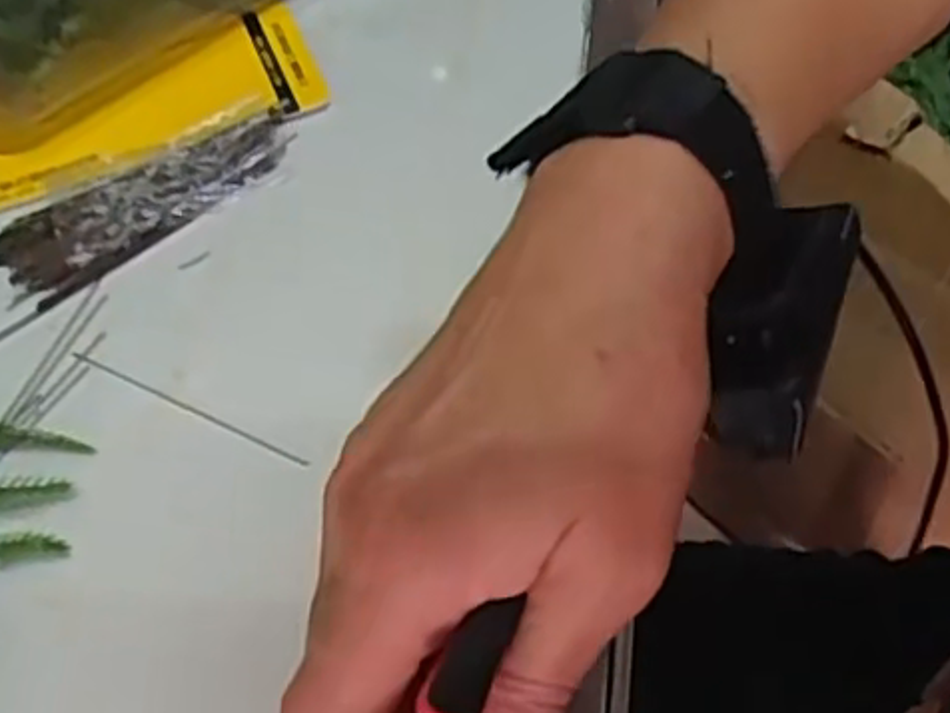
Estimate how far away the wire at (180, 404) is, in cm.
39.1
